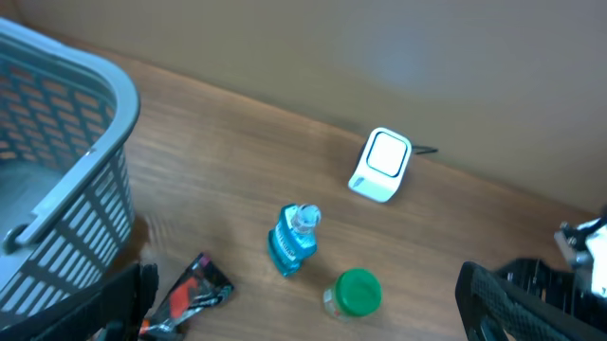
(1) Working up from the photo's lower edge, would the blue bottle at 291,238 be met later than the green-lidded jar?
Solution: yes
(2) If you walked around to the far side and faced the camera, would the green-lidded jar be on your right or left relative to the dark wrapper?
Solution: left
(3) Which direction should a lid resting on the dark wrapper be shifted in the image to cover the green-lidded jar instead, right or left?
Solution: right
